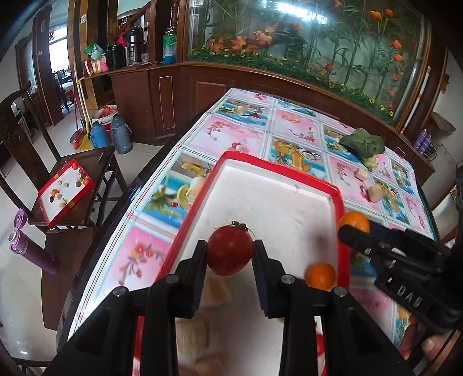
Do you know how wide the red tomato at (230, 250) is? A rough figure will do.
The physical width of the red tomato at (230, 250) comes out to 3 centimeters.
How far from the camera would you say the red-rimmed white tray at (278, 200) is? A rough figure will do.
The depth of the red-rimmed white tray at (278, 200) is 25 centimeters.
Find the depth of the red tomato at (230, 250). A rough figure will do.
The z-distance from the camera to the red tomato at (230, 250) is 10 centimeters.
